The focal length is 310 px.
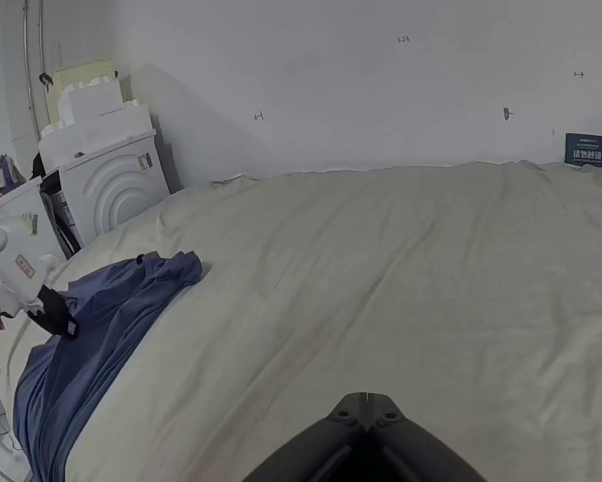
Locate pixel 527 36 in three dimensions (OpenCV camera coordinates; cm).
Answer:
(68.8, -70.4, 67.7)

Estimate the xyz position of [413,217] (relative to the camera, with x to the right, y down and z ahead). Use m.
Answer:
(0.226, -0.051, 0.597)

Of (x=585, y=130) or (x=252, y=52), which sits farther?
(x=252, y=52)

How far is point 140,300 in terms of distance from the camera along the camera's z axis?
0.490m

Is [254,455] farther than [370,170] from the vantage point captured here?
No

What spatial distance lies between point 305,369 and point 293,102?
111.2 centimetres

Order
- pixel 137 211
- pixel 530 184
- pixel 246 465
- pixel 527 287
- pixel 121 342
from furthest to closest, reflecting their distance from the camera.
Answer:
pixel 137 211 → pixel 530 184 → pixel 121 342 → pixel 527 287 → pixel 246 465

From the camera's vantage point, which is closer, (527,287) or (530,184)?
(527,287)

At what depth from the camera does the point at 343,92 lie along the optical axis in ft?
3.525

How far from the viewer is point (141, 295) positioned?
1.647ft

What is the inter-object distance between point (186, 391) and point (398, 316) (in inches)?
10.72

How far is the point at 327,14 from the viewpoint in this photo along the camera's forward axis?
964mm

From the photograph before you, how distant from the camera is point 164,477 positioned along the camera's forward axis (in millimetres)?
231

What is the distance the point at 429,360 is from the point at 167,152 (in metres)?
1.733

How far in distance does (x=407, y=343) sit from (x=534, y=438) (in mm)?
169

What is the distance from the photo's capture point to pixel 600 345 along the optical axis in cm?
20.5

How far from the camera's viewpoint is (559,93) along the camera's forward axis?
703 mm

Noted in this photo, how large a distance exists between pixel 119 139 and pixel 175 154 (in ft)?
1.168

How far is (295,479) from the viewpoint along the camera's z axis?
58mm

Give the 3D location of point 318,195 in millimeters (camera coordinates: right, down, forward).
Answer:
(47, -126, 857)

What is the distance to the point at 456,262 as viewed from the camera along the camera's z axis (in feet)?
1.362

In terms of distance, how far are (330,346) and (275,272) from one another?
207 mm

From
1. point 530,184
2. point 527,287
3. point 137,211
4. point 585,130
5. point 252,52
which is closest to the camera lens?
point 527,287
